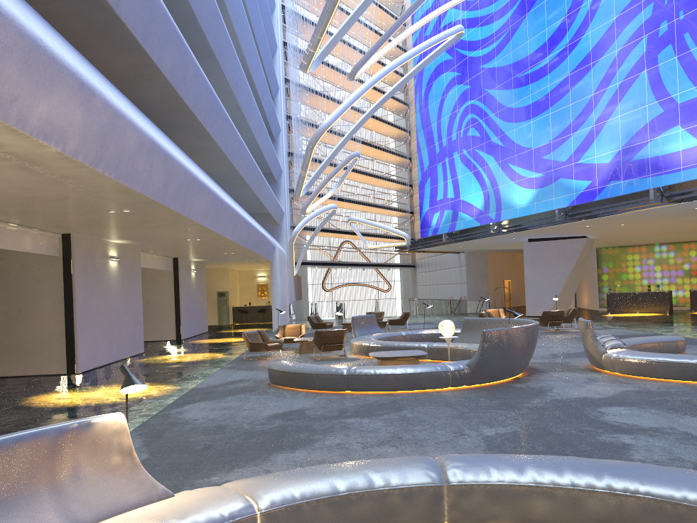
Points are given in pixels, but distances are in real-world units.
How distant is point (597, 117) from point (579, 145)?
1.45 metres

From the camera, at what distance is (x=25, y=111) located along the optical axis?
6204mm

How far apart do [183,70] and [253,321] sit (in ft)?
87.8

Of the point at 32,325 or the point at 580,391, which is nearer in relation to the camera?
the point at 580,391

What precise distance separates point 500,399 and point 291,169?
40983mm

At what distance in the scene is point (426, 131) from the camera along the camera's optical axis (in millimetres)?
40486

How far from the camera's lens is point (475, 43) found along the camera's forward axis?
34625mm

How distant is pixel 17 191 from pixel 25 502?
7.19 meters

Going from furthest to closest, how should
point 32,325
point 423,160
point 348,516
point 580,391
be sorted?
point 423,160, point 32,325, point 580,391, point 348,516

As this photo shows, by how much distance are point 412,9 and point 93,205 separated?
14.1 metres

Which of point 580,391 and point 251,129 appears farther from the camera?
point 251,129

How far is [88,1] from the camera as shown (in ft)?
34.9

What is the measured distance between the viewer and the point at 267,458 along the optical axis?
6597 millimetres

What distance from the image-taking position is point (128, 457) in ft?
13.5

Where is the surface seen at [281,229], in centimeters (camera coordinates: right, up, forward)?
(-416, 194, 3889)

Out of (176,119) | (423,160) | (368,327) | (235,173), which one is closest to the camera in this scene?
(176,119)

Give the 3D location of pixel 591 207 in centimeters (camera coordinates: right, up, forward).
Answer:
(918, 202, 2392)

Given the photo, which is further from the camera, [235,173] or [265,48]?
[265,48]

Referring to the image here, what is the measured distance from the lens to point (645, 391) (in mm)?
9637

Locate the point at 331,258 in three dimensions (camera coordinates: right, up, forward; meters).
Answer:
(-1.31, 0.23, 48.26)

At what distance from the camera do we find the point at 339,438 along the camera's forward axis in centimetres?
737

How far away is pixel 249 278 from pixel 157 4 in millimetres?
33007

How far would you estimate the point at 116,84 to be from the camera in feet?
48.2
